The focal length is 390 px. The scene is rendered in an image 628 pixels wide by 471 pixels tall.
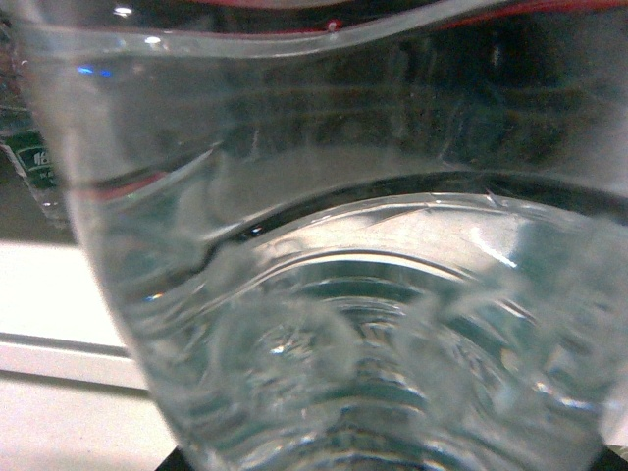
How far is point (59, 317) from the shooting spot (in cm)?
33.6

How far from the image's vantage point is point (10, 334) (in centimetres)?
32.6

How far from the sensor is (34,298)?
354mm

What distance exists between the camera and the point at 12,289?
0.365 m

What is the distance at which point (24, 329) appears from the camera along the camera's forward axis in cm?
32.8

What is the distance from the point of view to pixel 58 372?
314 millimetres

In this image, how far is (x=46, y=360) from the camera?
0.314 meters

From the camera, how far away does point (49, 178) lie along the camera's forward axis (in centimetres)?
35.0

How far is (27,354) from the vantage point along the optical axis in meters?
0.315
